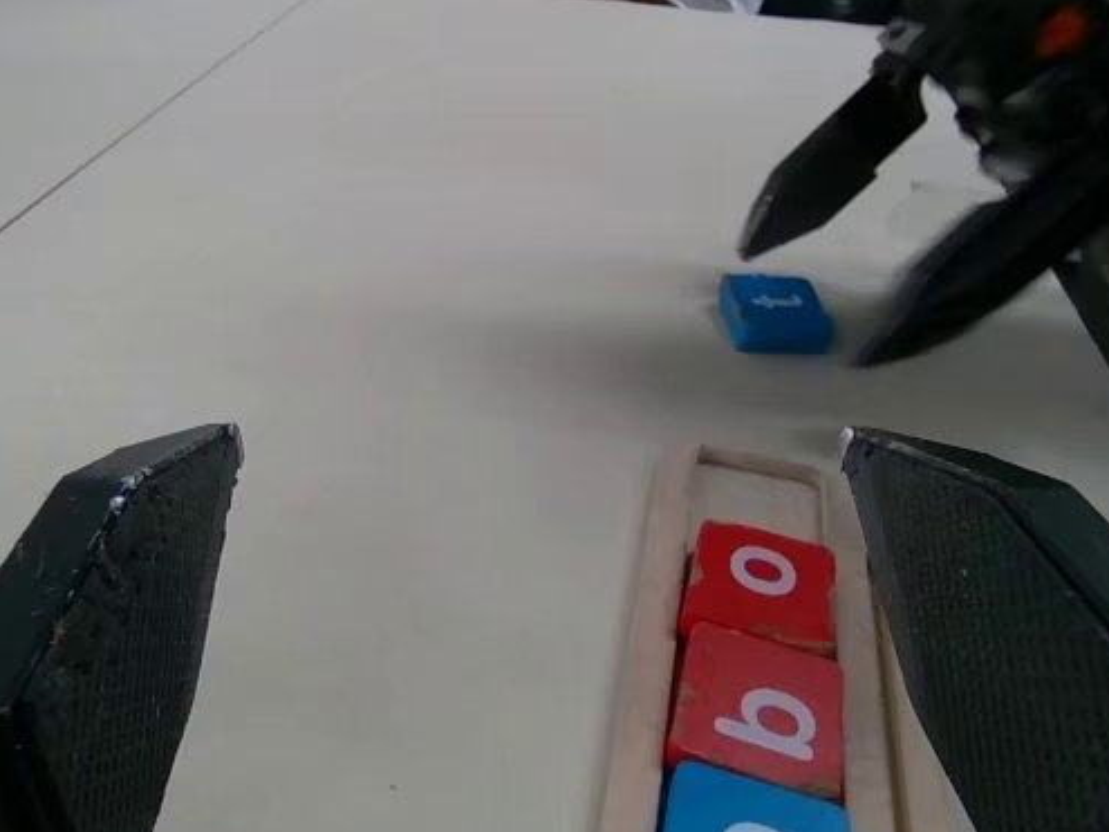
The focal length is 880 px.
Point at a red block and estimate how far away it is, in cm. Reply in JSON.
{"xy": [758, 703], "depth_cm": 17.2}
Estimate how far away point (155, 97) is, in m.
0.430
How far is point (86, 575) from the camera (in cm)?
6.5
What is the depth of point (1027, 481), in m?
0.081
